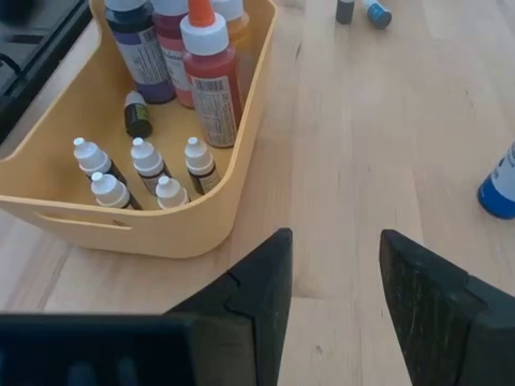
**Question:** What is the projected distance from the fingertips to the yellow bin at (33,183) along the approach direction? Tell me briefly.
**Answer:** 0.100m forward.

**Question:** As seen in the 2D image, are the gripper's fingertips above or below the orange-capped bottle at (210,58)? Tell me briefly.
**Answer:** The gripper's fingertips appear below the orange-capped bottle at (210,58) in the 2D image.

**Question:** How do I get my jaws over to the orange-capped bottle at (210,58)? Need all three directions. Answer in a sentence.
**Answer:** It needs 0.070m left, 0.058m up and 0.129m forward.

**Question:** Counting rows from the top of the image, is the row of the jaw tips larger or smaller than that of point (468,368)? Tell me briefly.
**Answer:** The row number is smaller for the jaw tips.

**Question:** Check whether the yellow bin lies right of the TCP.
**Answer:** no

